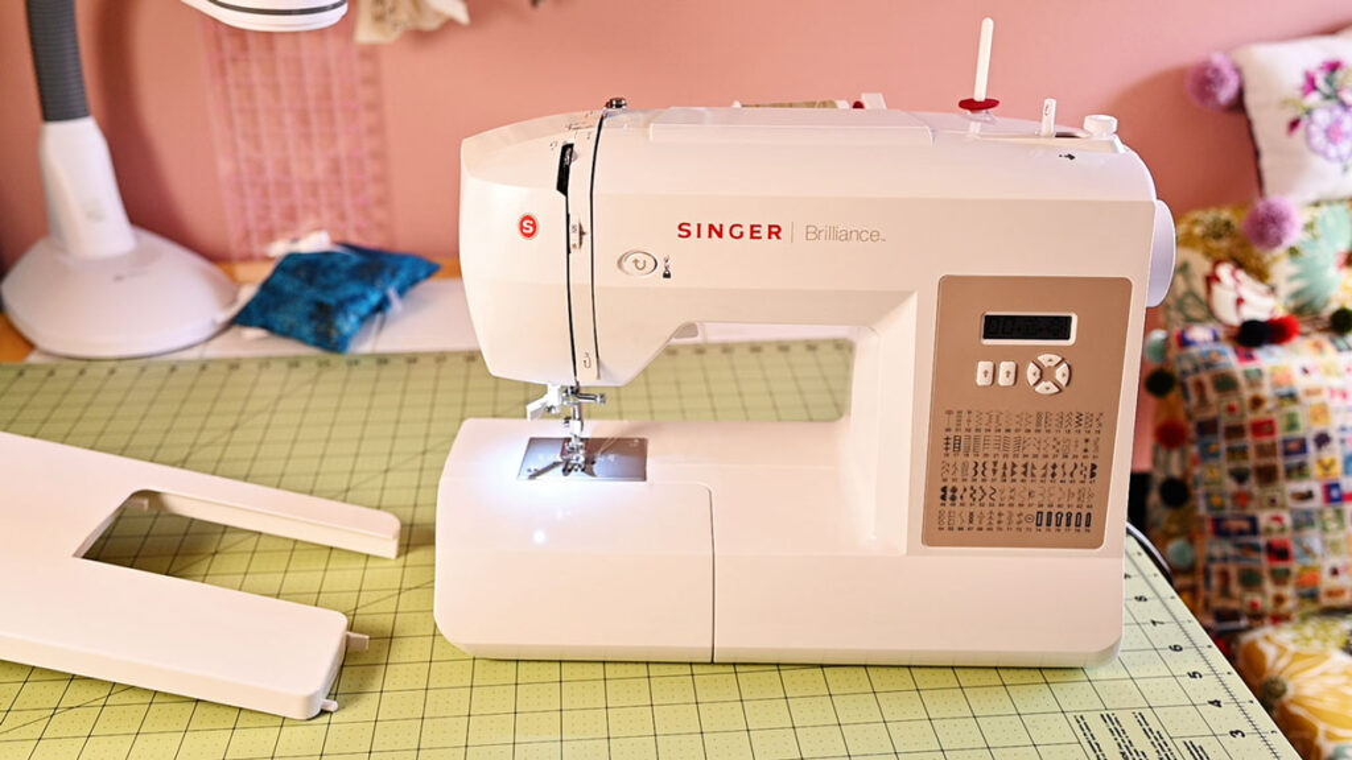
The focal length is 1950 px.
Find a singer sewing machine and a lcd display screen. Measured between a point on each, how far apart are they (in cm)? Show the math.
Singer sewing machine: at (803, 503), depth ≈ 102.9 cm
Lcd display screen: at (1026, 327), depth ≈ 97.2 cm
Gap in the image plane ≈ 14.1 cm
Depth gap = 102.9 − 97.2 = 5.7 cm
Distance = √(gap in the image plane² + depth gap²) = √(14.1² + 5.7²) = 15.2 cm
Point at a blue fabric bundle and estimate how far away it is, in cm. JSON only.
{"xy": [333, 292], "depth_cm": 140.0}
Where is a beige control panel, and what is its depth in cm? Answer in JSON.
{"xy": [1023, 412], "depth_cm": 98.5}
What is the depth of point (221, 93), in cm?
150.3
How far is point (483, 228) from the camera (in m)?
0.959
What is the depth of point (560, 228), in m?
0.951
